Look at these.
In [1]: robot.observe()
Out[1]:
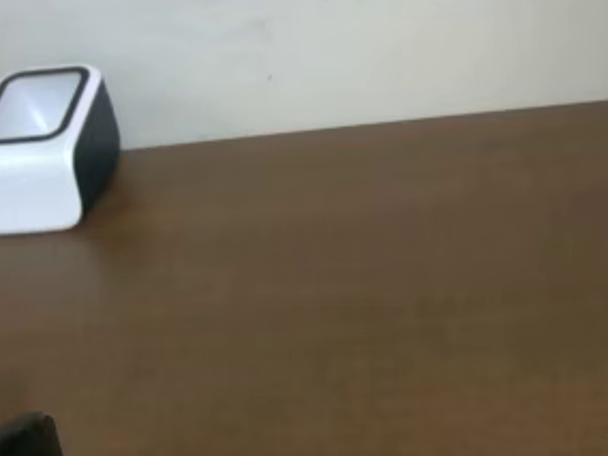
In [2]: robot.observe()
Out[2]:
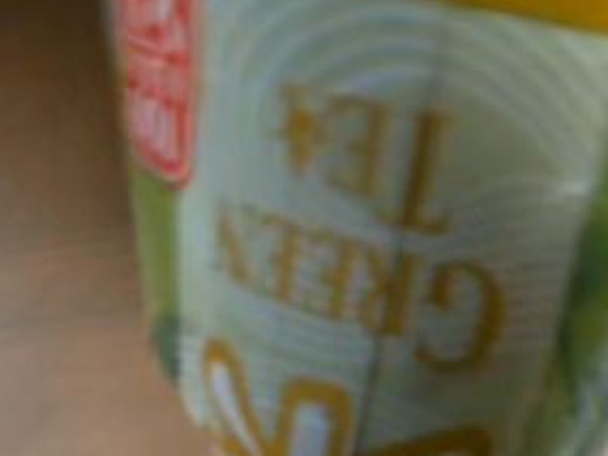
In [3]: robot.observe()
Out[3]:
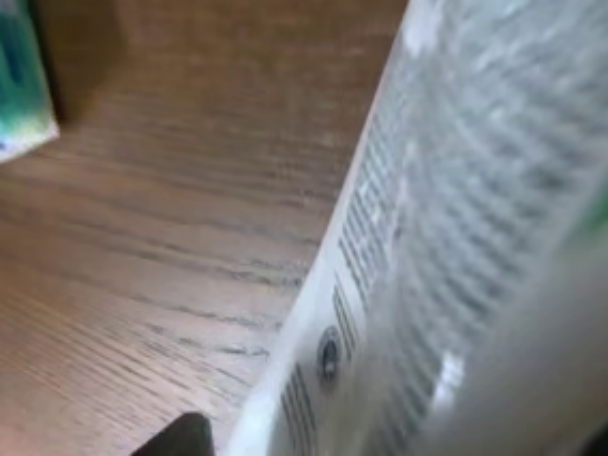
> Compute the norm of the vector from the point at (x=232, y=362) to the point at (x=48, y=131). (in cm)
6.6 centimeters
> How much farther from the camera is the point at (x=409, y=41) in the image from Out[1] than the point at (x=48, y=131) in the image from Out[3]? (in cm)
42.6 centimeters
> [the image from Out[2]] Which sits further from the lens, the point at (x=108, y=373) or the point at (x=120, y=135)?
the point at (x=108, y=373)
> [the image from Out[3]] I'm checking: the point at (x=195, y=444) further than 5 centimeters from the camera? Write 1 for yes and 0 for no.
1
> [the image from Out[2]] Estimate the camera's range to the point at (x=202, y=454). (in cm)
17.0 centimeters
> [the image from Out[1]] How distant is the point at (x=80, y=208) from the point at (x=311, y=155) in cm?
18.5 centimeters
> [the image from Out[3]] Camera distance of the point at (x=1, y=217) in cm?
19.9 centimeters
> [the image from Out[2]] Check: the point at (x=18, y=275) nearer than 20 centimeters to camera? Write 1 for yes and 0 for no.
1
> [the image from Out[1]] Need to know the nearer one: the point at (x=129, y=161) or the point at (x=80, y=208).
the point at (x=80, y=208)
